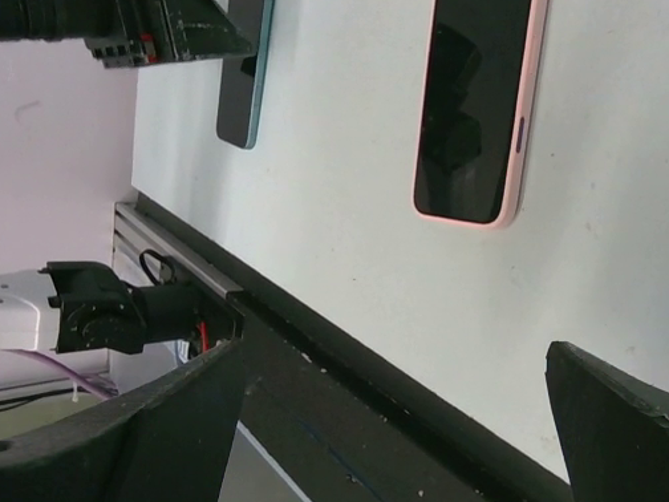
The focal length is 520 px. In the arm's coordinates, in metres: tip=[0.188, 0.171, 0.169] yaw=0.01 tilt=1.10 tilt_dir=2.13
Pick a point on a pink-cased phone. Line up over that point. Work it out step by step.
Pink-cased phone: at (514, 178)
Spot straight below the gripper: (619, 316)
Offset right in the picture ≈ -0.053 m
Offset up in the picture ≈ 0.073 m
Picture right, in the arm's axes = (cos(yaw), sin(yaw)) = (cos(0.01), sin(0.01)) = (1.000, 0.010)
Picture up, in the arm's axes = (-sin(yaw), cos(yaw)) = (-0.010, 1.000)
Move = offset right × picture right + offset up × picture up = -0.053 × (1.000, 0.010) + 0.073 × (-0.010, 1.000) = (-0.054, 0.072) m
New position = tip + move = (0.188, 0.171) + (-0.054, 0.072) = (0.134, 0.243) m
Length of the move = √((-0.054)² + 0.072²) = 0.090 m
Lined up before moving (within 0.02 m)? 0.090 ≥ 0.02, so no
